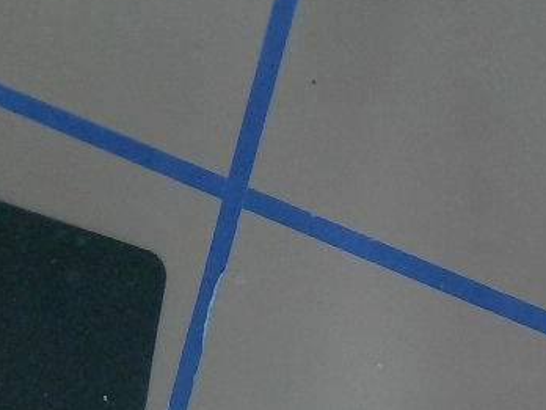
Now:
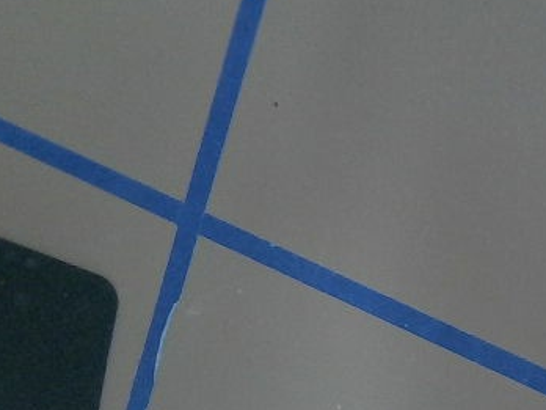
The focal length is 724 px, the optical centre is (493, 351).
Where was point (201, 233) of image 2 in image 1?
[245, 206]
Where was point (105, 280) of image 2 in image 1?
[154, 255]
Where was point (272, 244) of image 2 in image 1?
[312, 214]
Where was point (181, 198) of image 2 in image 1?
[225, 174]
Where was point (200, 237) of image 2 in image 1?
[243, 211]
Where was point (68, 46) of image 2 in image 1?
[113, 33]
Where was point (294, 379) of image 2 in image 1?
[336, 341]
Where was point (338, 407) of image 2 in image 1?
[378, 366]
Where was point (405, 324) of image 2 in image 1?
[440, 284]
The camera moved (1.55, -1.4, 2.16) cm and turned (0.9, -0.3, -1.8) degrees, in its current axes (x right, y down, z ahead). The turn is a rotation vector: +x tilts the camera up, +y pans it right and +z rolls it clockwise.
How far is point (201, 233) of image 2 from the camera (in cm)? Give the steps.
Same point in image 1: (245, 206)
Lens distortion: small
Without the rotation = (245, 206) rotated by (-0.9, 0.3, 1.8) degrees = (254, 210)
Parallax in x = 254 - 201 = 53 px
Pixels from centre = 254 - 493 = -239 px
Depth = (focal length · move right - pixels from centre · move ahead) / parallax = (724 · 1.55 - (-239) · 2.16) / 53 = (1122.2 - (-516.24)) / 53 = 1638.44 / 53 = 30.9 cm
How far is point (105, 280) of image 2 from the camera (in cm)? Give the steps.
Same point in image 1: (154, 255)
Lens distortion: small
Without the rotation = (154, 255) rotated by (-0.9, 0.3, 1.8) degrees = (162, 256)
Parallax in x = 162 - 105 = 57 px
Pixels from centre = 162 - 493 = -331 px
Depth = (focal length · move right - pixels from centre · move ahead) / parallax = (724 · 1.55 - (-331) · 2.16) / 57 = (1122.2 - (-714.96)) / 57 = 1837.16 / 57 = 32.2 cm
